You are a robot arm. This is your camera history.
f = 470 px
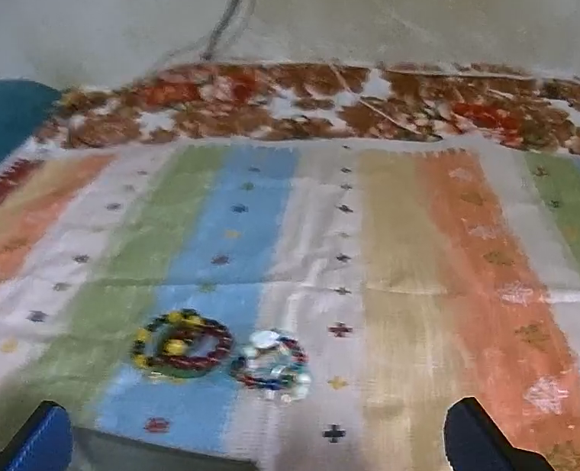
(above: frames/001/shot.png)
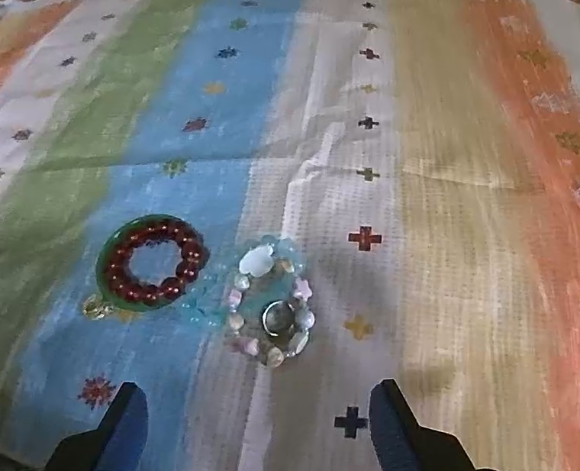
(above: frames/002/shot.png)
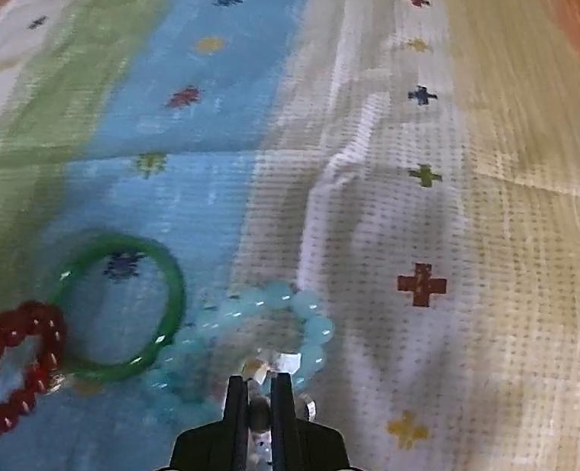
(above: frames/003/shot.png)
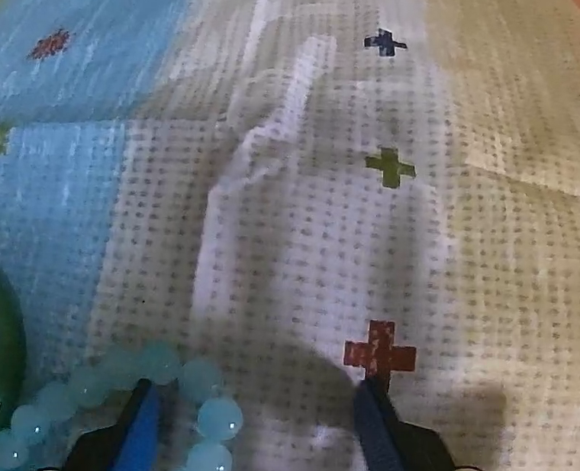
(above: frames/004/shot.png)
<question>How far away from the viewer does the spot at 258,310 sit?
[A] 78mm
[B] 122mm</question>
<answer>B</answer>
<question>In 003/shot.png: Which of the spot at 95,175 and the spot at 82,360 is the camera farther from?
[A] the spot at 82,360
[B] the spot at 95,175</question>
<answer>B</answer>
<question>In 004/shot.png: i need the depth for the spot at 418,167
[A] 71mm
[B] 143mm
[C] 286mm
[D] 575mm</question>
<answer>B</answer>
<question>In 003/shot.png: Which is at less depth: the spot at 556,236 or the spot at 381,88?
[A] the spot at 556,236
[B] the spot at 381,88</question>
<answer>A</answer>
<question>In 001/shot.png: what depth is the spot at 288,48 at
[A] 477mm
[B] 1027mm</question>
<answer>B</answer>
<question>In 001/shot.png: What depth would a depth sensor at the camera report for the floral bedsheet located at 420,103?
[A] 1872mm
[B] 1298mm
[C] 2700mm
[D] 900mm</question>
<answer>D</answer>
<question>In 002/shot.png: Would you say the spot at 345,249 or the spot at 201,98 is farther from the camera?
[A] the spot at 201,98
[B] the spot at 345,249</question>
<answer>A</answer>
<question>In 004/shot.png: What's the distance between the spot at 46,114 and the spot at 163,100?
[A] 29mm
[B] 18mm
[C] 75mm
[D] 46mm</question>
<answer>D</answer>
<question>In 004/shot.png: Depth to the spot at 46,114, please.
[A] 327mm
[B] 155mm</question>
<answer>B</answer>
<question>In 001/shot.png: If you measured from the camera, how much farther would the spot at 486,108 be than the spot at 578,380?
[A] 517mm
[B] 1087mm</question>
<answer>A</answer>
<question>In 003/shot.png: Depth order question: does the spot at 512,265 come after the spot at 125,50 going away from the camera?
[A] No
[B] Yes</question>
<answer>A</answer>
